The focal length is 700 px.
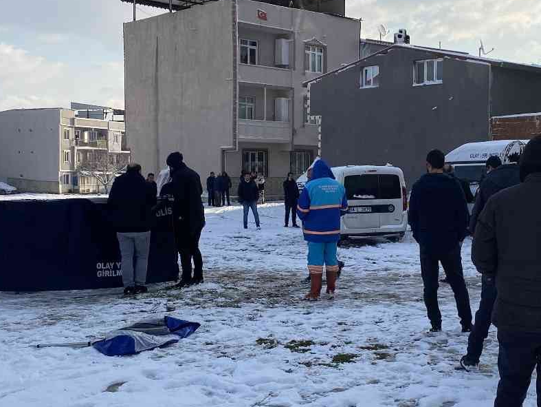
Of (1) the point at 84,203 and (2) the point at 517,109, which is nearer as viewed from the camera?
(1) the point at 84,203

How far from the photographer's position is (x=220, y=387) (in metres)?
5.74

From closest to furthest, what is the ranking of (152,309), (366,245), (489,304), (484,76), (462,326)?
(489,304) < (462,326) < (152,309) < (366,245) < (484,76)

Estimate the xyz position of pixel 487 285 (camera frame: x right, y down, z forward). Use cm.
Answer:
(185, 70, 579)

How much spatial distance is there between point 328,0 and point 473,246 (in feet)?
145

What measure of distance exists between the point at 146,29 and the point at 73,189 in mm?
26736

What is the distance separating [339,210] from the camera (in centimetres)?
903

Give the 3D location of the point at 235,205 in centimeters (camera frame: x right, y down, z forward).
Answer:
(-162, 11, 3446)

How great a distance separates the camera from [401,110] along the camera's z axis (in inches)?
1213

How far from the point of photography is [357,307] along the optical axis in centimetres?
896

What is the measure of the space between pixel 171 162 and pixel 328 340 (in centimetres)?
443

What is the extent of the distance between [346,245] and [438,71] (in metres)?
15.4

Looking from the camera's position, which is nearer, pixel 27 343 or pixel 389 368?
pixel 389 368

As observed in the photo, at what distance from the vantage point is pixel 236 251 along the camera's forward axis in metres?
16.1

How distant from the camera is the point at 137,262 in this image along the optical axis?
1033cm

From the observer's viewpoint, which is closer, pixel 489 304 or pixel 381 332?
pixel 489 304

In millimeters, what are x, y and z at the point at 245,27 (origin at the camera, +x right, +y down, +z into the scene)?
(-1361, -10083, 40811)

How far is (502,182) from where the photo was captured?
6575mm

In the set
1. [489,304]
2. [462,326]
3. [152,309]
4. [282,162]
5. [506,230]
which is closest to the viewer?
[506,230]

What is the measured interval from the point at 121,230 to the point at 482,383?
19.7 feet

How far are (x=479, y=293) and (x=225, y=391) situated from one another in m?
5.65

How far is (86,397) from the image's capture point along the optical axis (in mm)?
5662

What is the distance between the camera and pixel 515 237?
11.8 feet
